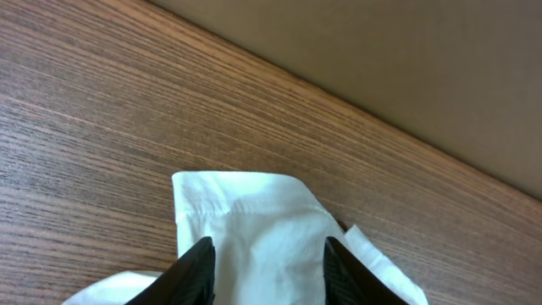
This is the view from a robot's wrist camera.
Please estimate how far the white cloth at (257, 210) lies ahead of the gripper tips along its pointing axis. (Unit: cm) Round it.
4 centimeters
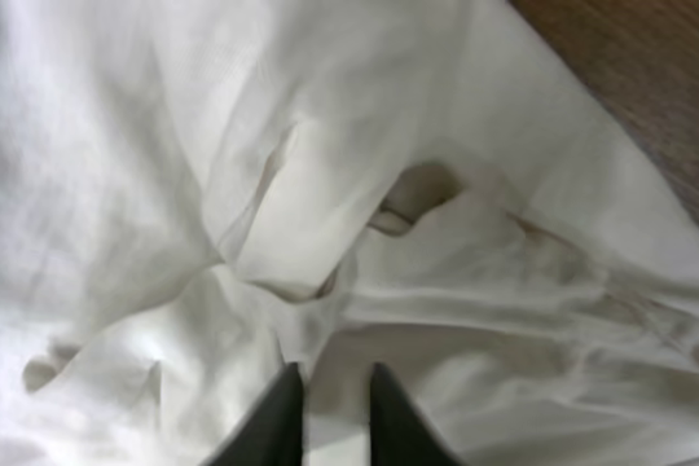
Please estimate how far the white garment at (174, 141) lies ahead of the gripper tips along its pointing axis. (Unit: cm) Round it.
3 centimeters
